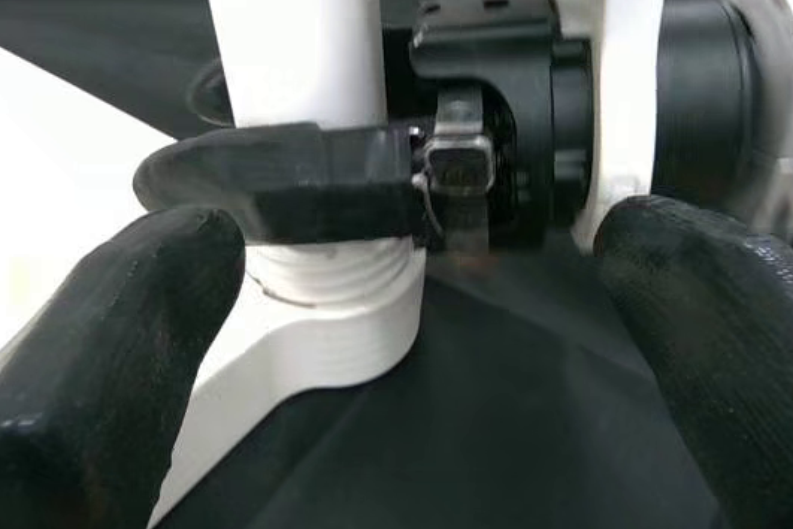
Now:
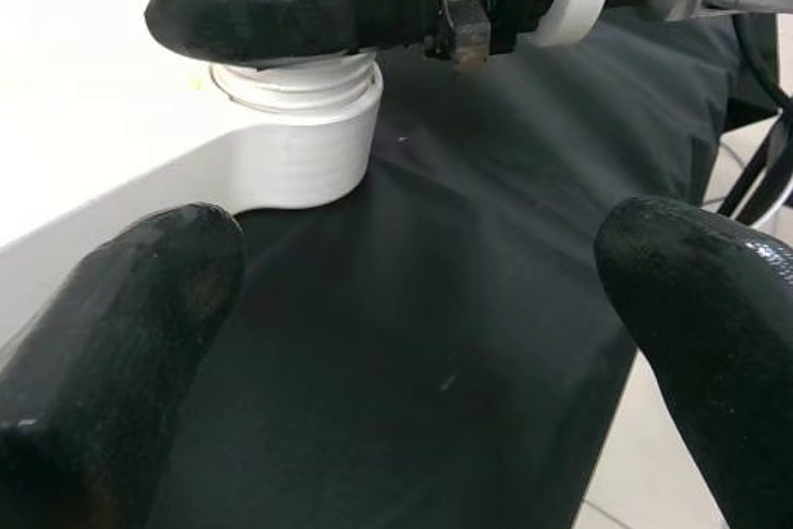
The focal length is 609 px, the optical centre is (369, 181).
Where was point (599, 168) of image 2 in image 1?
hidden
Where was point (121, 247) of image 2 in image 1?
on the gripper
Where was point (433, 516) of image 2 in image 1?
out of view
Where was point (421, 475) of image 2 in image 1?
out of view
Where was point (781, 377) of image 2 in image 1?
on the gripper
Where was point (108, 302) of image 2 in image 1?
on the gripper
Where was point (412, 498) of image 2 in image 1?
out of view
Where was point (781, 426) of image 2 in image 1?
on the gripper
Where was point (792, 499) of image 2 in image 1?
on the gripper
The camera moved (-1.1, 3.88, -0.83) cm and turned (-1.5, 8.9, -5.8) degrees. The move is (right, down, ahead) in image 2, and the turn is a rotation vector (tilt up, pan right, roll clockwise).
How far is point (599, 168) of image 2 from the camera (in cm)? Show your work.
Same point in image 1: hidden, so can't triangulate
Depth ~ 27.5 cm
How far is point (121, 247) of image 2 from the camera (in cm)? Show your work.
Same point in image 1: it moves with the camera, so can't triangulate
Depth ~ 7.6 cm
